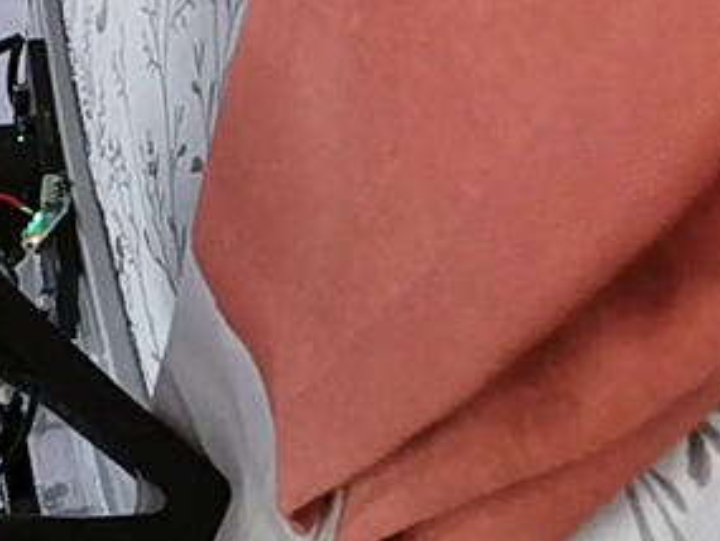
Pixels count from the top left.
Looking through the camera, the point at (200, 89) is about 187 millimeters away.
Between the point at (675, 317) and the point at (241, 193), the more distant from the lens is the point at (241, 193).
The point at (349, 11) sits 93 millimeters from the camera.
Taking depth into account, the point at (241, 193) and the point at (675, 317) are 79 millimeters apart.
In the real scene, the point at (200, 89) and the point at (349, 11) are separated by 101 millimeters, point to point.
